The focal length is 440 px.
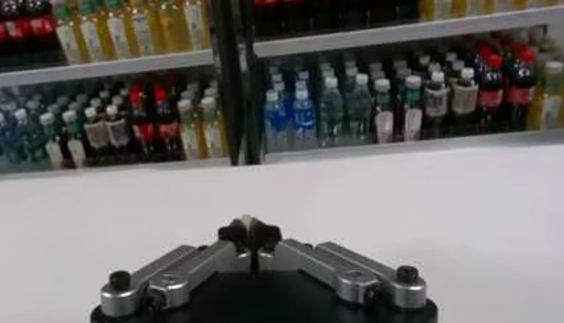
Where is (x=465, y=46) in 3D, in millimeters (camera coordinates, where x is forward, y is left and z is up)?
(1317, -532, 337)

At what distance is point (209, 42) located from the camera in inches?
45.01

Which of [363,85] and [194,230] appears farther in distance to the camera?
[363,85]

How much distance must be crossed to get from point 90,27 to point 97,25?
0.018 m

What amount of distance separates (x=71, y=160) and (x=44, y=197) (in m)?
0.921

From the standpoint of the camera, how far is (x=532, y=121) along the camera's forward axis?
124.0 cm

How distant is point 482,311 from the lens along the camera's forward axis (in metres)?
0.322

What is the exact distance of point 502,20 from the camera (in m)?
1.097

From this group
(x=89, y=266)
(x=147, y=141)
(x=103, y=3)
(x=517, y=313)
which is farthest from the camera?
(x=147, y=141)

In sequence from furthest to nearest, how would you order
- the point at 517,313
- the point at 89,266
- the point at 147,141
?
the point at 147,141 → the point at 89,266 → the point at 517,313

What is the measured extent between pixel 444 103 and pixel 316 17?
0.411m

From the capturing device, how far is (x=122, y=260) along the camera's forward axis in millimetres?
386

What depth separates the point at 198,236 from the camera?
0.407m

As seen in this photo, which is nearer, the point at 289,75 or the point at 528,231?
the point at 528,231

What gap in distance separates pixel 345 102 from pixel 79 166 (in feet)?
2.711

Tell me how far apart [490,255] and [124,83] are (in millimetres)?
1299

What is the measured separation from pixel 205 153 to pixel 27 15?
24.70 inches

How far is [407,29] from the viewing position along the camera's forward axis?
3.628ft

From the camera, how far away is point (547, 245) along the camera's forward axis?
368mm

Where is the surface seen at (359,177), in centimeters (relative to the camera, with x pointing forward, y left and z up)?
(46.4, -7.9, -1.6)

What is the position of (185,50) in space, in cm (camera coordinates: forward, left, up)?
(116.2, 26.4, 30.2)

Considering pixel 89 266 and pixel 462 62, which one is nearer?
pixel 89 266

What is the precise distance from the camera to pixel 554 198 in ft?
1.359
